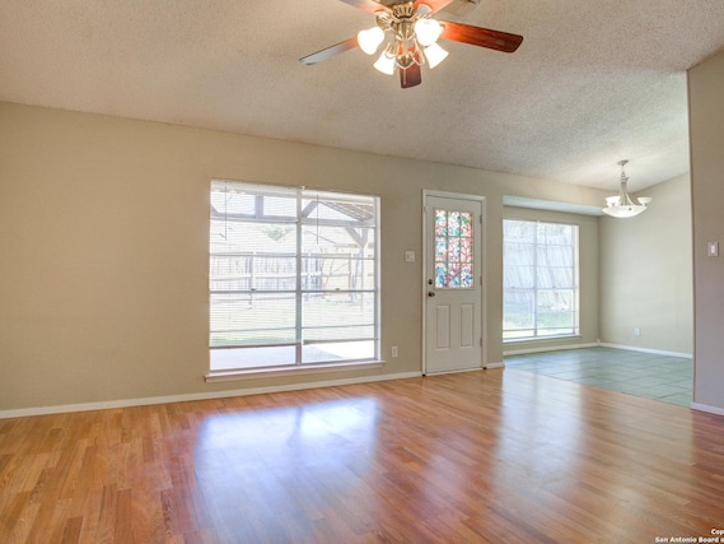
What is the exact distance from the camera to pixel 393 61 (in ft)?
8.40

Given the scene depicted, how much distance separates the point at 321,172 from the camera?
4789mm

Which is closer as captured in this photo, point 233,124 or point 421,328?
point 233,124

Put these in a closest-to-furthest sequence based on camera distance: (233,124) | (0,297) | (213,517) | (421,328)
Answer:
(213,517), (0,297), (233,124), (421,328)

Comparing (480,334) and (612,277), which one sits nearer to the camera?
(480,334)

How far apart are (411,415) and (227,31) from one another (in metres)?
3.24

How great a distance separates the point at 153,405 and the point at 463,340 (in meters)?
3.59

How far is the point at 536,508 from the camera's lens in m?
2.18

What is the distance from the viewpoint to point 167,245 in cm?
409

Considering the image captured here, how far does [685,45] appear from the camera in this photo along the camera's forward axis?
12.0 ft

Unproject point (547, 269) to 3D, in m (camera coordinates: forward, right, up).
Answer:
(7.59, 3.17, 0.04)

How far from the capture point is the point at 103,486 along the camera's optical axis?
2.41m

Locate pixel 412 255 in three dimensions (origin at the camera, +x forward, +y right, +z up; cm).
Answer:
(530, 61, 20)

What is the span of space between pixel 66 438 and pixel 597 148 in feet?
20.2

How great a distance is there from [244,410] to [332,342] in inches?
52.0

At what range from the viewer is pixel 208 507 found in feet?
7.17

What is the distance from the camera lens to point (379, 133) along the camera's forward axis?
15.3 feet

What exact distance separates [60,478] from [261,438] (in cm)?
119

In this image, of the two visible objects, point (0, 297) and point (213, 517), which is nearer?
point (213, 517)

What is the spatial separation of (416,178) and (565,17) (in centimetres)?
240

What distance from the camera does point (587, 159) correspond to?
5.83m

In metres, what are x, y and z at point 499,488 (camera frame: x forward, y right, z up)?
(2.40, 0.74, -1.17)

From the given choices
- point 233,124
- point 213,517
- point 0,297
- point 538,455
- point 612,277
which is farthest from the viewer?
point 612,277
